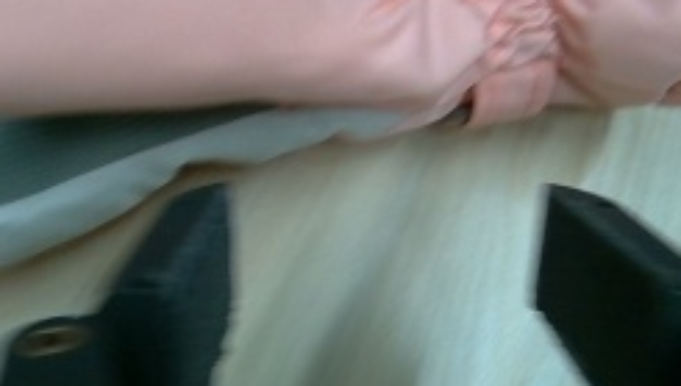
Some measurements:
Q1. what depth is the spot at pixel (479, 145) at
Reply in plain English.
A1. The distance from the camera to the spot at pixel (479, 145) is 16.0 centimetres.

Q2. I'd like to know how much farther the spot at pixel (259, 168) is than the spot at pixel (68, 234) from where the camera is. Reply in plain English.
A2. Depth-wise, the spot at pixel (259, 168) exceeds the spot at pixel (68, 234) by 3.0 centimetres.

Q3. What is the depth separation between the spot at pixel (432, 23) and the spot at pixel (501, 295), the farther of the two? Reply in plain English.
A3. The offset in depth of the spot at pixel (501, 295) relative to the spot at pixel (432, 23) is 2.5 centimetres.

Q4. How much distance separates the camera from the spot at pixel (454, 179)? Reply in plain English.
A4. From the lens, the spot at pixel (454, 179) is about 15.4 centimetres away.

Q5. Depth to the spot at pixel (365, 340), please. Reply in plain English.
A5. The z-distance from the camera to the spot at pixel (365, 340) is 13.2 centimetres.

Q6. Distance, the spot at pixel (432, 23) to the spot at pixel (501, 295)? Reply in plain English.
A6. The direct distance between the spot at pixel (432, 23) and the spot at pixel (501, 295) works out to 6.6 centimetres.

